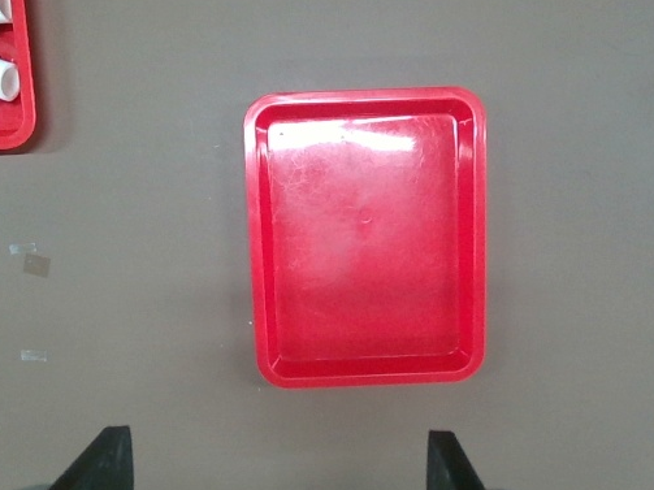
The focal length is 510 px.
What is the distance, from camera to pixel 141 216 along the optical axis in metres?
0.586

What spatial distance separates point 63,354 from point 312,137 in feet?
1.311

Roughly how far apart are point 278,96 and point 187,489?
49.2cm

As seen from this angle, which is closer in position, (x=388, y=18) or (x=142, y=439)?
(x=388, y=18)

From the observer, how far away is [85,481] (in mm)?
117

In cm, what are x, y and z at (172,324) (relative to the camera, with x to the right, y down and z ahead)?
(-18.6, 9.6, 60.0)

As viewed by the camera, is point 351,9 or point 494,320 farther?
point 494,320

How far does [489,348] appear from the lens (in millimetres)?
611

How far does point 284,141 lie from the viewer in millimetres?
578

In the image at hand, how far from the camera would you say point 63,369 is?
603 mm

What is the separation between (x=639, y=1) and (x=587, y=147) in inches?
6.57

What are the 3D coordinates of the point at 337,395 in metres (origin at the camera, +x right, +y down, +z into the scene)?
(0.013, 0.185, 0.614)

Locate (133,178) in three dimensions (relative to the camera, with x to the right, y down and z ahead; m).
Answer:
(-0.225, -0.077, 0.581)

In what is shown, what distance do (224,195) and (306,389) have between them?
25.3cm

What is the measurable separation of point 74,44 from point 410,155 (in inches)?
15.73

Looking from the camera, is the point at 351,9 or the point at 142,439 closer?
the point at 351,9

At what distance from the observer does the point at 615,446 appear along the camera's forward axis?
62.8 cm

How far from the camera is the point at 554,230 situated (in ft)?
1.959

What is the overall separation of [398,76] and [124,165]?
13.03 inches

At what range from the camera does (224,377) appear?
1.997ft

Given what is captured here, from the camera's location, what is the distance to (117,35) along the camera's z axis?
0.563 m
